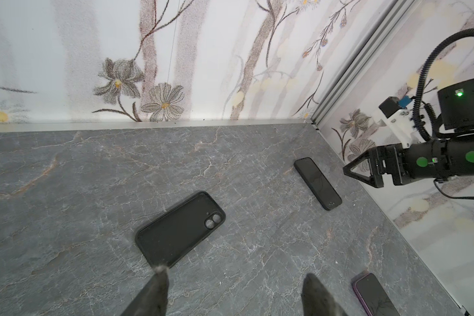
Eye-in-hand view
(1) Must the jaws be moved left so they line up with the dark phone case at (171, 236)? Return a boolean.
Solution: True
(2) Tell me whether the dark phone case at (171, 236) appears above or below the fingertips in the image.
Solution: In the image, the dark phone case at (171, 236) is above the fingertips.
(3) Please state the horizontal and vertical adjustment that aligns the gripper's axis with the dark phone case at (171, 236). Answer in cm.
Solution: Go 10.4 centimetres left and 18.5 centimetres down.
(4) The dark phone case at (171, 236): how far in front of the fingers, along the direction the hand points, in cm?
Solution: Roughly 20.9 centimetres ahead of the tips.
